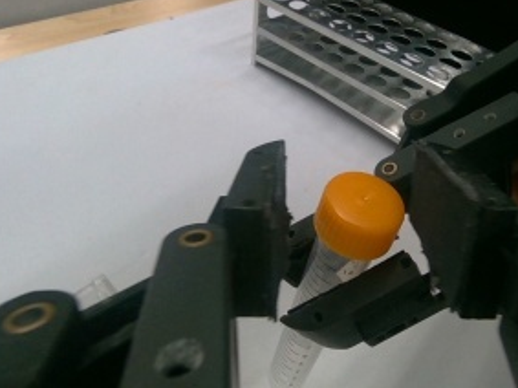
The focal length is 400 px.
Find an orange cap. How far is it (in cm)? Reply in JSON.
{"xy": [359, 215], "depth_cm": 9.7}
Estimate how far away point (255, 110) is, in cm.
35.4
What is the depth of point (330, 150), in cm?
33.0
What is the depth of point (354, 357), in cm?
21.1
